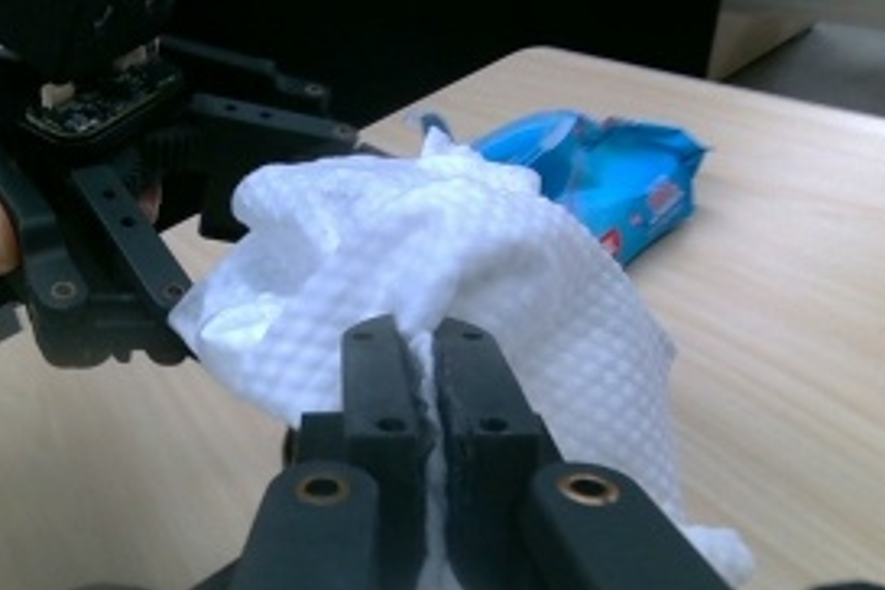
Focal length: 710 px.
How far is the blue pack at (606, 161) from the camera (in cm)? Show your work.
Actual span ≈ 9.8 cm
Edges: (541, 111), (680, 219)
Apparent span = sqrt((680 - 541)^2 + (219 - 111)^2) = 176 px
Depth = focal length * actual span / apparent span = 710 * 9.8 / 176 = 39.5 cm
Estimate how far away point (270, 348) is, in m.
0.109
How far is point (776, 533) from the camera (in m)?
0.259
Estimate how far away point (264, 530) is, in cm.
6.5
